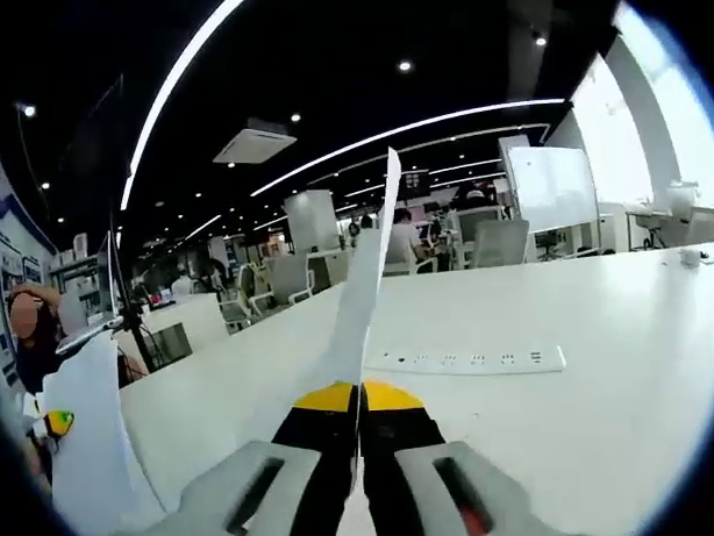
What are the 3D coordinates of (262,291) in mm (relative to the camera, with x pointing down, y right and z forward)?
(250, -1035, 2537)

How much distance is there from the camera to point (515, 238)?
0.852 m

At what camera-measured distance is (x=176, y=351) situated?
1.526 m

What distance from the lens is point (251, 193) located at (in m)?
4.931

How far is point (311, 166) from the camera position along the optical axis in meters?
4.796

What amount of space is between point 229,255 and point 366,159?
3.775 metres

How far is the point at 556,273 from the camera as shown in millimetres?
520

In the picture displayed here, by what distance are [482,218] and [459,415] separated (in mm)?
2030

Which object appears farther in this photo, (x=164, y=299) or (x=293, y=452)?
(x=164, y=299)

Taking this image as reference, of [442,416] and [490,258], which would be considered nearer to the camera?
[442,416]

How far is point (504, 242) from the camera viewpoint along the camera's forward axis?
939 millimetres

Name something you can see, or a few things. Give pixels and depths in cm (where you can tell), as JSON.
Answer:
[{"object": "power strip", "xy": [468, 361], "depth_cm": 29.9}, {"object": "sheet", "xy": [365, 283]}, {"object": "white table", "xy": [590, 399]}]

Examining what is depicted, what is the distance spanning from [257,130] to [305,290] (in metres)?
2.085

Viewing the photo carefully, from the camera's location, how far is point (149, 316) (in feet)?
4.374

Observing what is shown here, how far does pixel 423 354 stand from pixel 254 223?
17.824 ft

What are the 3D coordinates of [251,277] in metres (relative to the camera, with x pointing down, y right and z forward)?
(0.097, -1.150, 2.513)

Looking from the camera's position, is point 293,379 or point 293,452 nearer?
point 293,452

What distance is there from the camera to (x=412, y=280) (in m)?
0.846
